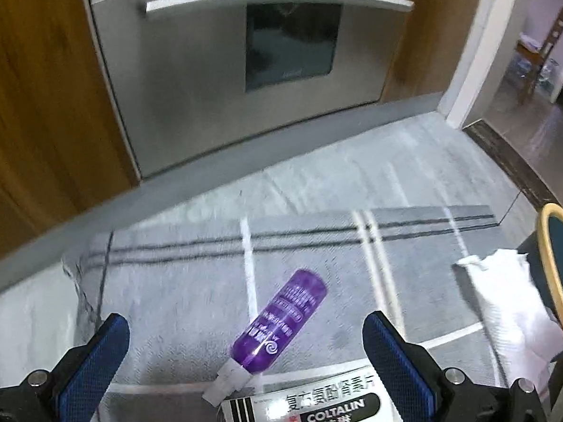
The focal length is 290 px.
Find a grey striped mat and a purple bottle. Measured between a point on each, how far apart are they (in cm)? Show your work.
Grey striped mat: pixel (176, 267), depth ≈ 25.8 cm
Purple bottle: pixel (279, 323), depth ≈ 20.5 cm
Difference across the image ≈ 9.3 cm
Depth difference = 25.8 - 20.5 = 5.3 cm
Straight-line distance = √(difference across the image² + depth difference²) = √(9.3² + 5.3²) = 10.7 cm
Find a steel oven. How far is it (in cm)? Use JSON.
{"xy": [238, 45], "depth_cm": 35.9}
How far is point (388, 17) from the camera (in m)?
0.411
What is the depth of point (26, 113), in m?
0.269
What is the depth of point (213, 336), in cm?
22.7
